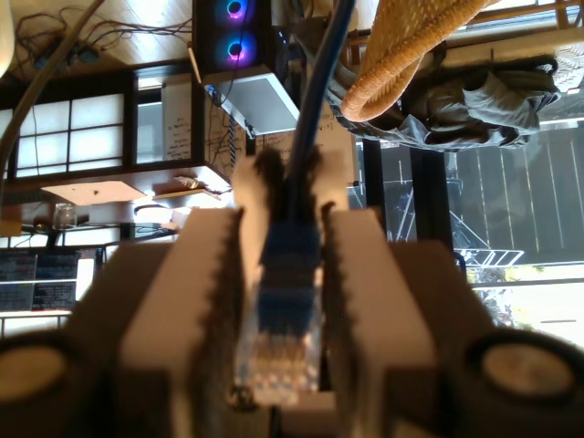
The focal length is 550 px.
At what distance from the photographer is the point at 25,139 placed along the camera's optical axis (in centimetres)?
236.3

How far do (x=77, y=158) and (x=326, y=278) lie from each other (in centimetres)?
235.9

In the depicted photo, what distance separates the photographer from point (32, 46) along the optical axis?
6.847ft

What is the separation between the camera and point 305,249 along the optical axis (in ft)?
0.338

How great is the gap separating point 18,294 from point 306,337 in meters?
2.212

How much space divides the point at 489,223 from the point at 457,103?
1.353m

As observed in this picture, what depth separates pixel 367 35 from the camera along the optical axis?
6.358 feet

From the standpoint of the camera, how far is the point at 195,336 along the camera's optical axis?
0.223ft

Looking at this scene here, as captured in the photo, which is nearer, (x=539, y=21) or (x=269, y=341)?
(x=269, y=341)

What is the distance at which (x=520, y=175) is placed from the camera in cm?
288.7

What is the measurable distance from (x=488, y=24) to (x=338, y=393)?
6.527 feet

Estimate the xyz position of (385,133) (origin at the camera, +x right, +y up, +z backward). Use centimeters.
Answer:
(31.3, 29.0, -181.5)

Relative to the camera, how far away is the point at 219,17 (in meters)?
1.582

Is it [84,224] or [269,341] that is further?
[84,224]

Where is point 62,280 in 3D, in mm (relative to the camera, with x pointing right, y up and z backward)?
(-827, -211, -2038)

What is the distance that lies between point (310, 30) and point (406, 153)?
92.1 centimetres

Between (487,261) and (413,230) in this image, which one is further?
(487,261)

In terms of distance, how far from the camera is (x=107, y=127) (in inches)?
89.12

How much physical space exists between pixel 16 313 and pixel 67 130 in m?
0.769

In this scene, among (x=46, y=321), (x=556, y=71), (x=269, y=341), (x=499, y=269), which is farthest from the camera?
(x=499, y=269)

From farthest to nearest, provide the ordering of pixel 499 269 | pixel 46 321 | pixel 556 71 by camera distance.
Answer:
1. pixel 499 269
2. pixel 46 321
3. pixel 556 71

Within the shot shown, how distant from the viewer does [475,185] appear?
9.541 feet

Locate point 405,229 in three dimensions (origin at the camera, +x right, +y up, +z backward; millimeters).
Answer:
(512, -31, -2455)
